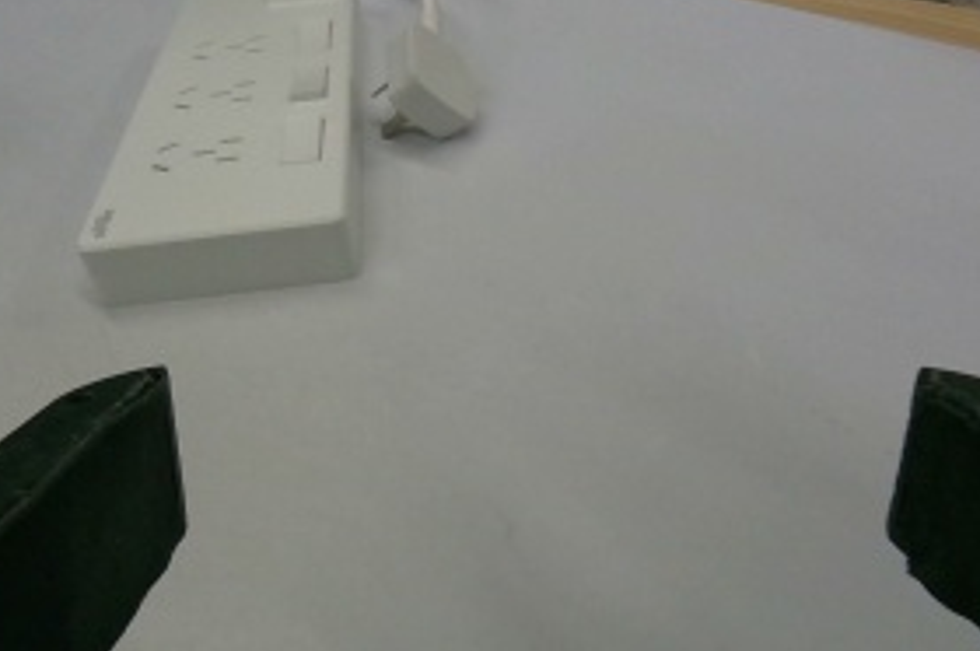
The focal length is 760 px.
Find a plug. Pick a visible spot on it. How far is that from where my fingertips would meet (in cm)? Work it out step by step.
Where the fingertips would meet: pixel (524, 386), depth ≈ 11.2 cm
Plug: pixel (432, 89), depth ≈ 28.6 cm
Forward = object depth − fingertip depth = 28.6 − 11.2 = 17.4 cm
Right of the fingertips ≈ -2.1 cm
Down from the fingertips ≈ -10.2 cm
Distance = √(forward² + right² + down²) = √(17.4² + (-2.1)² + (-10.2)²) = 20.3 cm
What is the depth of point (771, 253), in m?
0.245
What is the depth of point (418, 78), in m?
0.282
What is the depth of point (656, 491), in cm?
18.6
